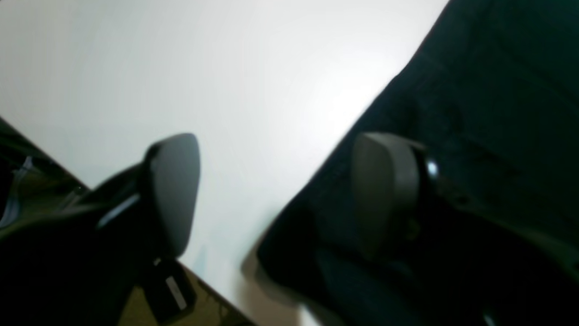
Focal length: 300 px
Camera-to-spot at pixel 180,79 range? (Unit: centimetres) 17.2
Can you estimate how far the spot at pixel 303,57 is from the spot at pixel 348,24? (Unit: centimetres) 3.9
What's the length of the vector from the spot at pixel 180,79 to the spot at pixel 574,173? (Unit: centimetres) 23.6
